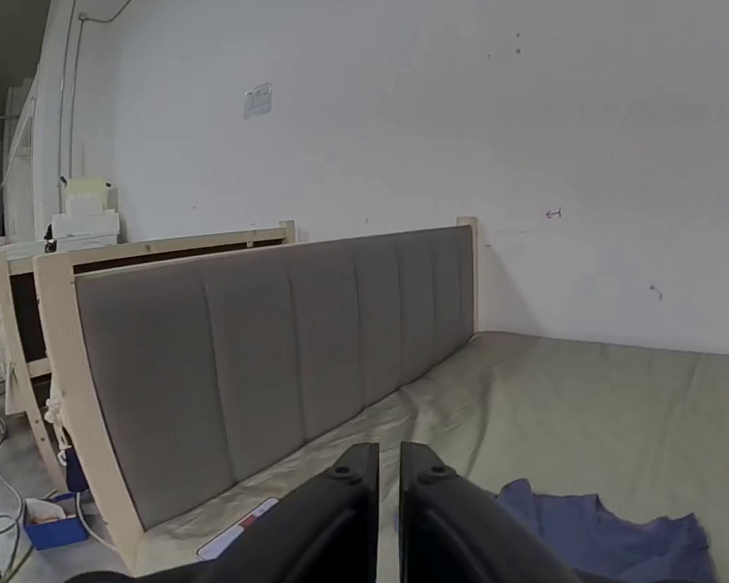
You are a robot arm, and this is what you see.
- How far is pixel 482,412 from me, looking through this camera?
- ~0.76 m
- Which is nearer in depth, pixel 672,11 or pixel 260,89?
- Pixel 672,11
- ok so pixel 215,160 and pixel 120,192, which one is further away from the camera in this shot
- Pixel 120,192
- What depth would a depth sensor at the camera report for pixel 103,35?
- ~3.15 m
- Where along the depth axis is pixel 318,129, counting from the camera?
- ~1.64 m
